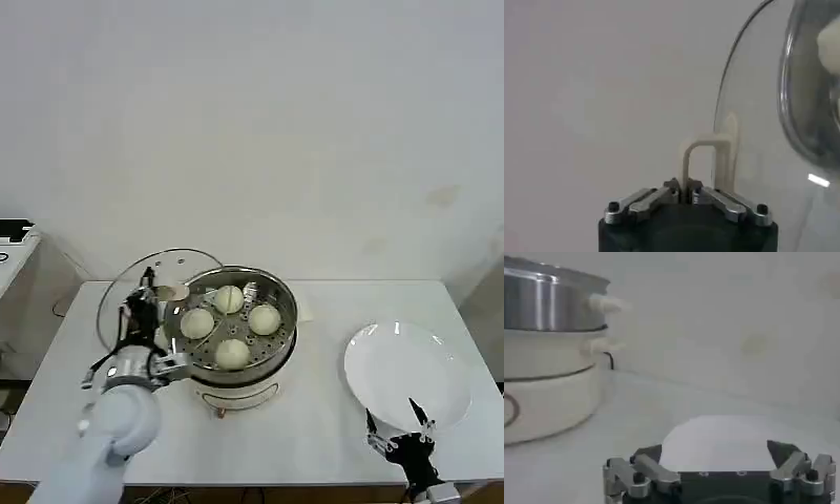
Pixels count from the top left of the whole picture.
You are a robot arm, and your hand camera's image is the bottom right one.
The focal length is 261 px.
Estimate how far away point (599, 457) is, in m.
0.342
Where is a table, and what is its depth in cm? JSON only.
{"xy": [543, 483], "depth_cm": 28.1}
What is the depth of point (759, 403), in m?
0.673
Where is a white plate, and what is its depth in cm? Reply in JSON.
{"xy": [741, 438], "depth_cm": 44.4}
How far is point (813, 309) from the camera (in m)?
0.608
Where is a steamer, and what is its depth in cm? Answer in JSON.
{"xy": [515, 354], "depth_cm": 29.5}
